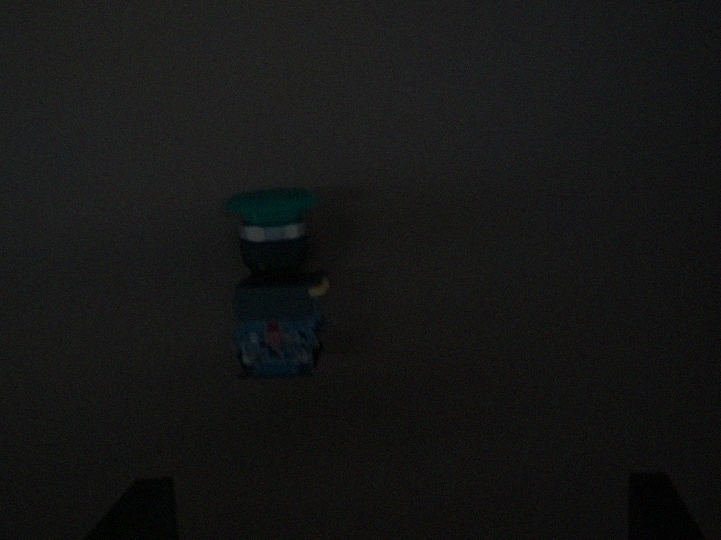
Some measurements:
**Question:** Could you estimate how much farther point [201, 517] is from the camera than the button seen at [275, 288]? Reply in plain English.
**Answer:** The offset in depth of point [201, 517] relative to the button seen at [275, 288] is 0.052 metres.

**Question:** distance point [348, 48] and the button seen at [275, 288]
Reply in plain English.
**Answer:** Going straight from point [348, 48] to the button seen at [275, 288] covers 0.109 metres.

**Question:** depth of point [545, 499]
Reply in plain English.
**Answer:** The camera sees point [545, 499] at a depth of 0.358 metres.

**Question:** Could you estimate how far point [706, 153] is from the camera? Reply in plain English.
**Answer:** Relative to the camera, point [706, 153] sits at a depth of 0.317 metres.

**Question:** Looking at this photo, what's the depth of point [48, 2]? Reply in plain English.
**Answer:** The distance from the camera to point [48, 2] is 0.350 metres.

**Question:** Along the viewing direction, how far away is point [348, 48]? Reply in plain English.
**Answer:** The camera is separated from point [348, 48] by 0.333 metres.

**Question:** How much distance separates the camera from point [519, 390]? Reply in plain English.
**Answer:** From the lens, point [519, 390] is about 0.350 metres away.

